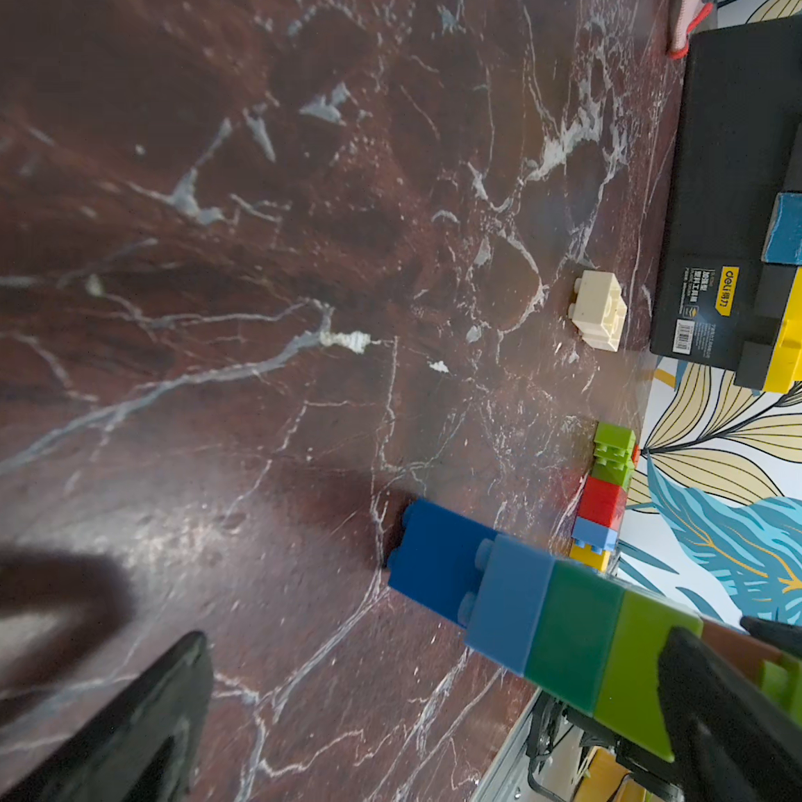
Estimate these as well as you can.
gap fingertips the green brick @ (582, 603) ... 0.051 meters
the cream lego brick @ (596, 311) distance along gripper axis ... 0.217 meters
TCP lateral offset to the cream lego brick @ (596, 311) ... Right: 0.101 meters
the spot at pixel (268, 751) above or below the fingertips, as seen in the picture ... Below
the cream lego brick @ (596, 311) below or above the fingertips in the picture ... Above
